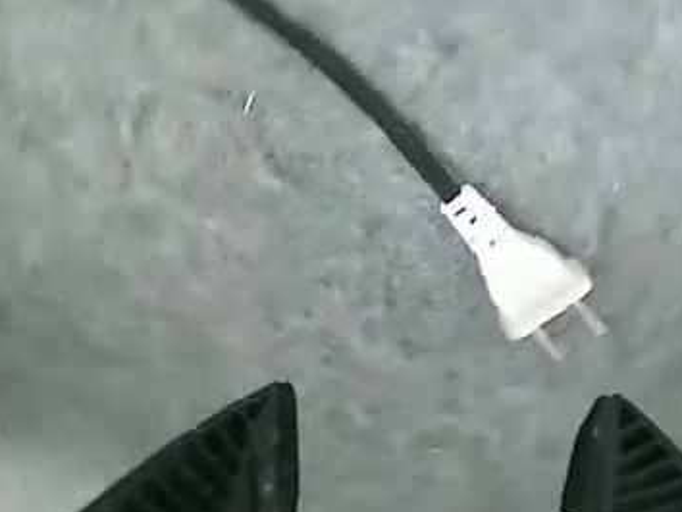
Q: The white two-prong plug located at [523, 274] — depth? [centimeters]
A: 22.0 cm
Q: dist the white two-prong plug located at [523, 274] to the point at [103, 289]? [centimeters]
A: 10.7 cm
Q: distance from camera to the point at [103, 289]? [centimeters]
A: 22.5 cm
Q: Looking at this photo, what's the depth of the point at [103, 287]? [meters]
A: 0.225 m
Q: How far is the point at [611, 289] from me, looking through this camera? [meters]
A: 0.221 m
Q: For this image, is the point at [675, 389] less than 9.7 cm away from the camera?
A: no
